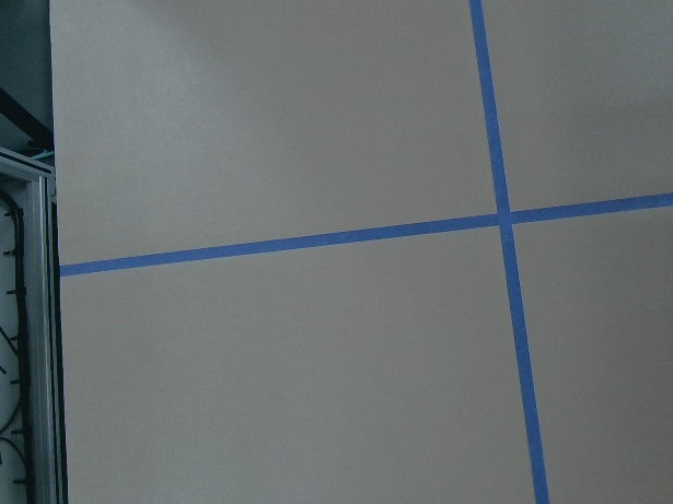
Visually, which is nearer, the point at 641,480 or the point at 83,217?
the point at 641,480

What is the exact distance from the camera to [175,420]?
0.43 m

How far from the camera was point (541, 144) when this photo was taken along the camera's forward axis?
406 millimetres

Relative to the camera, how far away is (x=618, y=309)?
38.6cm

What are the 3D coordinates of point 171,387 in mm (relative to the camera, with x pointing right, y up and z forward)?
(-141, -116, 434)

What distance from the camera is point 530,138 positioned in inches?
16.07

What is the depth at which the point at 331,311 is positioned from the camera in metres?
0.42

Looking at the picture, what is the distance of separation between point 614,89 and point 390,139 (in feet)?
0.59

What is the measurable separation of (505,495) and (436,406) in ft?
0.27

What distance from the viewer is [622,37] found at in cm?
40.4

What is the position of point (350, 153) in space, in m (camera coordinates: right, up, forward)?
(0.012, 0.083, 0.429)

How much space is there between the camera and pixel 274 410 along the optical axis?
1.374 ft

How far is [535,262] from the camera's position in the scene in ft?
1.31

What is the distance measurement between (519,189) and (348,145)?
144 mm

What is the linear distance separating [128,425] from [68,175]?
23.1 cm

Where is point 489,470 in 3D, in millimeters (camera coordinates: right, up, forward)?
(117, -168, 389)

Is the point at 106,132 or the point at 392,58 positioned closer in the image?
the point at 392,58

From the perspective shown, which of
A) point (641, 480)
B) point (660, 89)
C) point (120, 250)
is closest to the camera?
point (641, 480)

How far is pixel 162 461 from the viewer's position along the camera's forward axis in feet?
1.41

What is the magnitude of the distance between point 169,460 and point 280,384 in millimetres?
116

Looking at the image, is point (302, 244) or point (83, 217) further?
point (83, 217)

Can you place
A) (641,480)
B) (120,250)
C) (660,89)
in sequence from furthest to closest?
1. (120,250)
2. (660,89)
3. (641,480)

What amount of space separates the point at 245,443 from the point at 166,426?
70mm
